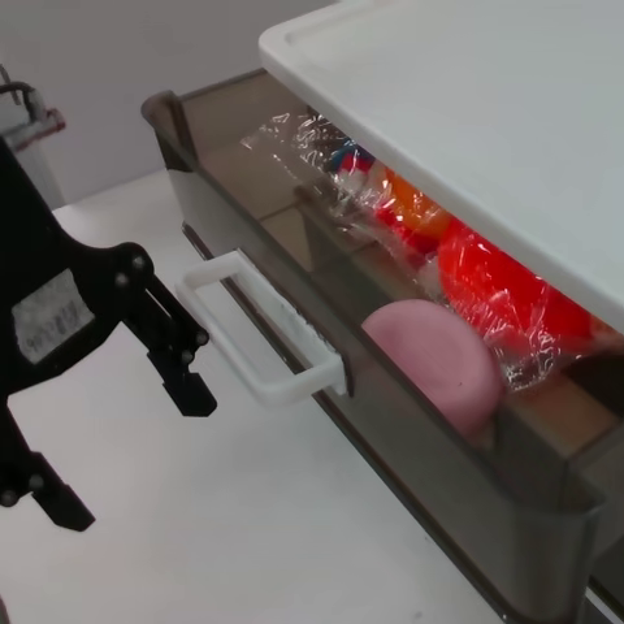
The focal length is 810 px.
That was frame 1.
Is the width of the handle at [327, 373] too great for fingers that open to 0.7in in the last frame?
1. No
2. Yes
2
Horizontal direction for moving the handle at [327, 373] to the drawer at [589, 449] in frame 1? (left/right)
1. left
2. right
2
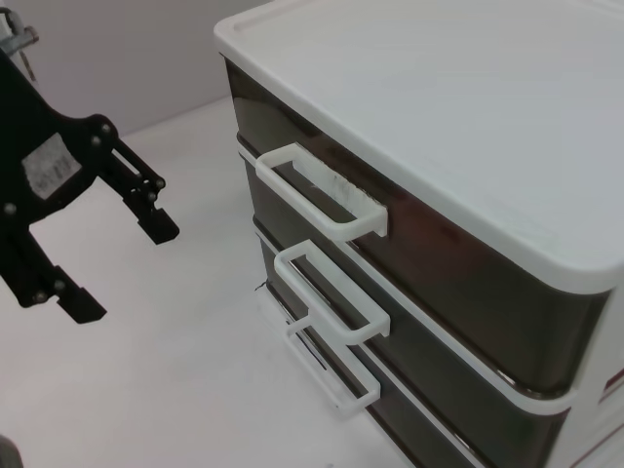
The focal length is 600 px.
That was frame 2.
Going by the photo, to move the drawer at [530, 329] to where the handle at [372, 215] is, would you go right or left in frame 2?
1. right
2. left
2
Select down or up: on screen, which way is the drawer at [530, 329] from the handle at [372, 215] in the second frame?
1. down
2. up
1
